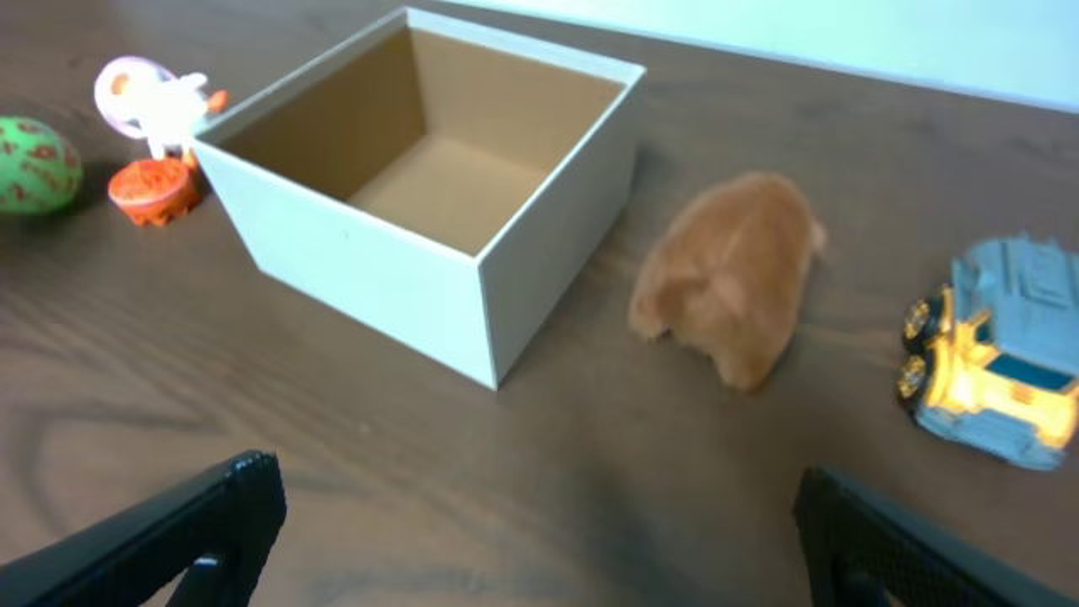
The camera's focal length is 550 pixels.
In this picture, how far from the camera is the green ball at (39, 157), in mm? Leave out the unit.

366

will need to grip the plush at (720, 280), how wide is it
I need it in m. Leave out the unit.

0.076

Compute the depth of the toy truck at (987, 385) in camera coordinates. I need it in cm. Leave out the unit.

24.8

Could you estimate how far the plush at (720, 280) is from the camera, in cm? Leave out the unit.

26.4

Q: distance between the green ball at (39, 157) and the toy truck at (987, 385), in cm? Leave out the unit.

57.1

